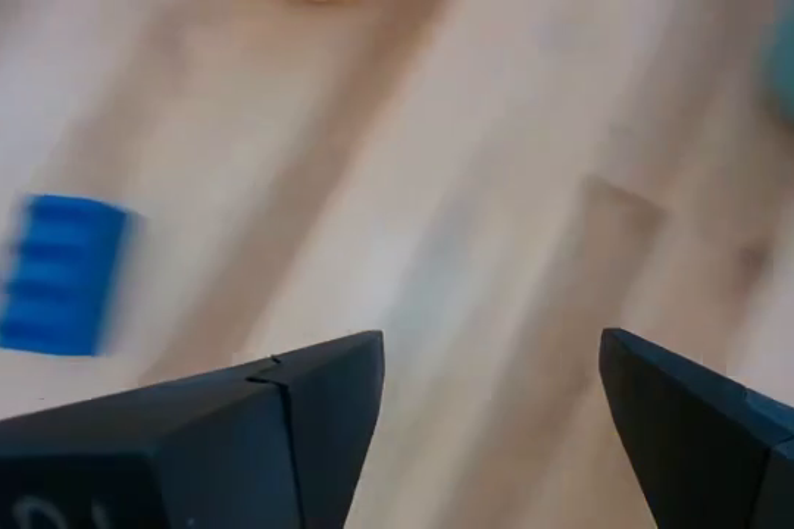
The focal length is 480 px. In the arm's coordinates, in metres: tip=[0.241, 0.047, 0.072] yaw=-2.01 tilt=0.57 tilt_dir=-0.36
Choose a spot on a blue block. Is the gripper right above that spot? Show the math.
Blue block: pixel (55, 275)
Spot straight below the gripper: (486, 362)
Offset right in the image ~ -0.177 m
Offset up in the image ~ 0.035 m
Image right, in the arm's axes = (cos(yaw), sin(yaw)) = (cos(-2.01), sin(-2.01)) = (-0.425, -0.905)
Image up, in the arm's axes = (-sin(yaw), cos(yaw)) = (0.905, -0.425)
Move = offset right * image right + offset up * image up = -0.177 * (-0.425, -0.905) + 0.035 * (0.905, -0.425) = (0.107, 0.145) m
Target = tip + move = (0.241, 0.047) + (0.107, 0.145) = (0.348, 0.192) m
Distance to move = sqrt(0.107**2 + 0.145**2) = 0.180 m
Lined up (within 0.02 m)? 0.180 >= 0.02, so no
